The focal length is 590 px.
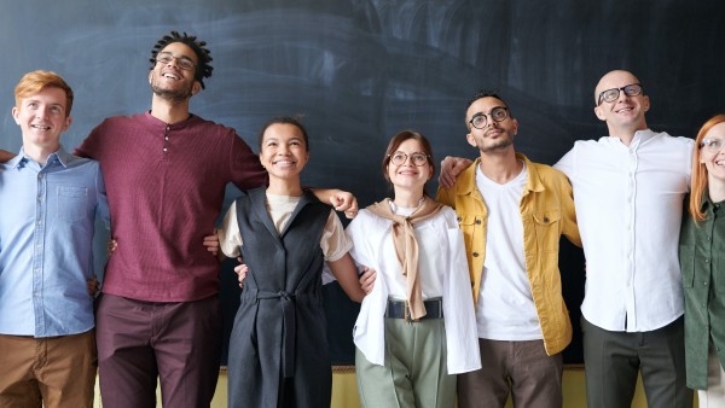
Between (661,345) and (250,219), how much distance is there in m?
1.69

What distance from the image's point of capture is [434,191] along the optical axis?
302 cm

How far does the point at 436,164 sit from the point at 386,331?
1038 millimetres

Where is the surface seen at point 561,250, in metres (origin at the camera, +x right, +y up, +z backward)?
(0.99, -0.23, -2.95)

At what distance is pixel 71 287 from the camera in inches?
91.5

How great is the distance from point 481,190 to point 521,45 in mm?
920

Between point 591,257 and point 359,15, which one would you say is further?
point 359,15

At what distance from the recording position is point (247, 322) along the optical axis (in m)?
2.26

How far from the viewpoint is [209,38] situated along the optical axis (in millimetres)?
2939

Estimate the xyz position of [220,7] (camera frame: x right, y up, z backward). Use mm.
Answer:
(-703, 972, -2943)

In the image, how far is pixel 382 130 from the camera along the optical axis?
2.95 m

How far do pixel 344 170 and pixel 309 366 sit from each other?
1057 mm

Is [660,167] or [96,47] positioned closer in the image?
[660,167]

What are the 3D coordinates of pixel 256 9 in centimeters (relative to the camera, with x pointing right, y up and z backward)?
(-52, 97, -295)

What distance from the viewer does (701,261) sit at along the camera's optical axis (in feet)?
7.39

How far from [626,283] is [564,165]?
1.92 feet

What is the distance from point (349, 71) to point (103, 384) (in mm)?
1770

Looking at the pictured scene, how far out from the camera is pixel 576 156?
261 cm

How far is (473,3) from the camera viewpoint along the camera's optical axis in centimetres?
297

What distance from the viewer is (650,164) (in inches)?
95.1
